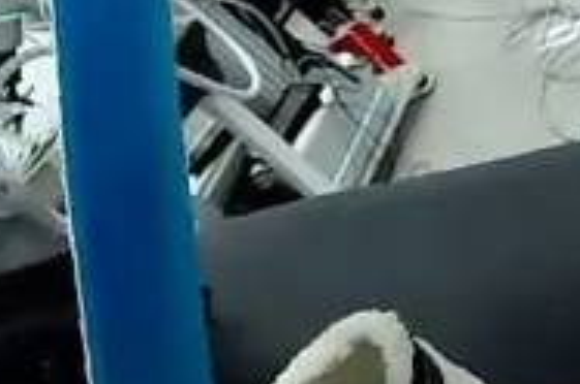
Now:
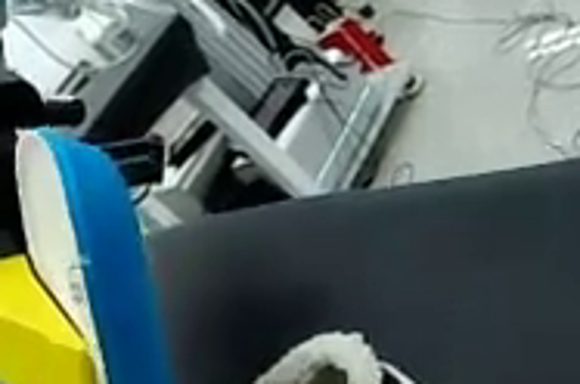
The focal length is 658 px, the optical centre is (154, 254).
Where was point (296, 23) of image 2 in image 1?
[307, 28]
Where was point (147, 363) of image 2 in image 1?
moved
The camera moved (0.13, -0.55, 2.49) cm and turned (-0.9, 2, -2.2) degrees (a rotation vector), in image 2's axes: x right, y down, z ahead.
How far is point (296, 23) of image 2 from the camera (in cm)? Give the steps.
In image 1: (307, 28)
Lens distortion: too large to triangulate
Depth by eye ≈ 226.3 cm
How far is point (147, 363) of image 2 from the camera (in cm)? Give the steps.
In image 1: it moved, so can't triangulate
Depth by eye ≈ 9.7 cm
